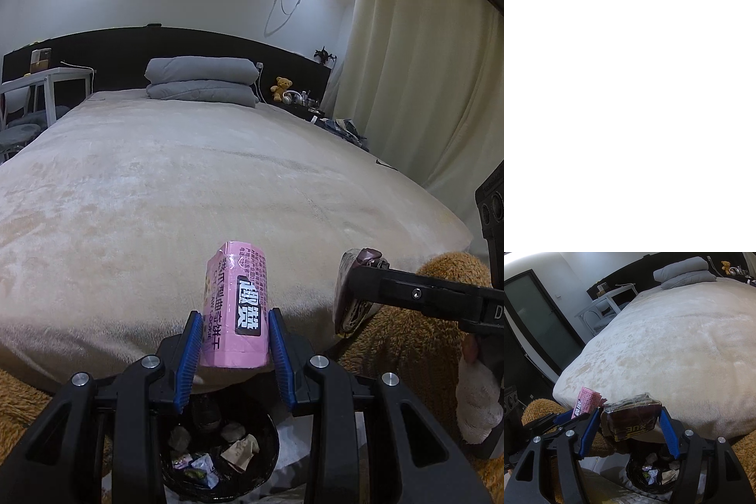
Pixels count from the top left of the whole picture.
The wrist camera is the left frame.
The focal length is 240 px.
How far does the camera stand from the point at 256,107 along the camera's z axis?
139.4 cm

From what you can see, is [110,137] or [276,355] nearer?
[276,355]

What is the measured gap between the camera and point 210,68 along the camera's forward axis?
1080 mm

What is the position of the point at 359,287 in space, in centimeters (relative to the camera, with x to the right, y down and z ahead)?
(6.0, 1.9, 12.3)

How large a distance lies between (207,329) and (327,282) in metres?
0.188

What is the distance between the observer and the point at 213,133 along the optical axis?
1.787ft

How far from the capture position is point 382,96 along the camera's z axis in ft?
4.414

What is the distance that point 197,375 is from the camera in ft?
0.711

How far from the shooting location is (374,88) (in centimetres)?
141.8

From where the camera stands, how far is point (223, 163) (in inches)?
15.68

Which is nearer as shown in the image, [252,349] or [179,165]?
[252,349]

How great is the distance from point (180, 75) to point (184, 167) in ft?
3.819

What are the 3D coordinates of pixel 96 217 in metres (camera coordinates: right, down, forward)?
(-0.168, -0.039, 0.219)

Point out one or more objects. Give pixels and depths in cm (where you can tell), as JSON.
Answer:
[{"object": "small teddy bear", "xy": [282, 87], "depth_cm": 180.7}, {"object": "white side table", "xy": [42, 78]}, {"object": "black-lined trash bin", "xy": [267, 458], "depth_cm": 34.7}, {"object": "pink cookie pack", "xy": [237, 310], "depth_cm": 10.7}, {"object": "bed", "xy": [166, 202], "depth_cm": 27.2}]

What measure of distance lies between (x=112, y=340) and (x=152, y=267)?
74 mm

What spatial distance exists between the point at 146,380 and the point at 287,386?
47 mm

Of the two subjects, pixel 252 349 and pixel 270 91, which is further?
pixel 270 91

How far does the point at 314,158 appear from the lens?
57.2 cm
